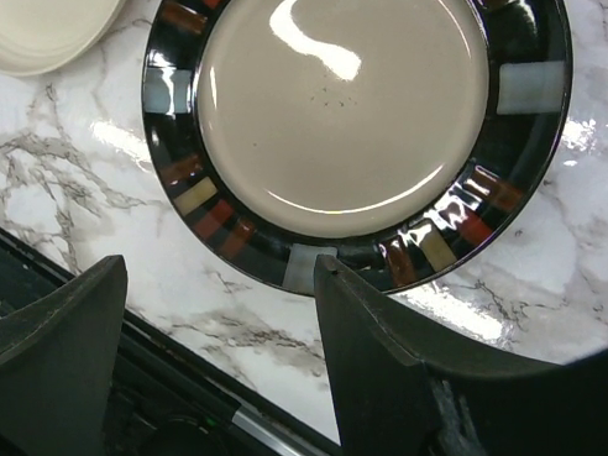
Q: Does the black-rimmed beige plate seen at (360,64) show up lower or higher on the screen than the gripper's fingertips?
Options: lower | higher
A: higher
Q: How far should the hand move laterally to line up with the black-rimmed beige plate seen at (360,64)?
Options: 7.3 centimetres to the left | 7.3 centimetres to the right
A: 7.3 centimetres to the right
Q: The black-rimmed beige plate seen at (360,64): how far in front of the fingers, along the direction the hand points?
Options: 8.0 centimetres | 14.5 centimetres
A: 14.5 centimetres
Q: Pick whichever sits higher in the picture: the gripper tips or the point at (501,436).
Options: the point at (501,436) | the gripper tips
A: the gripper tips
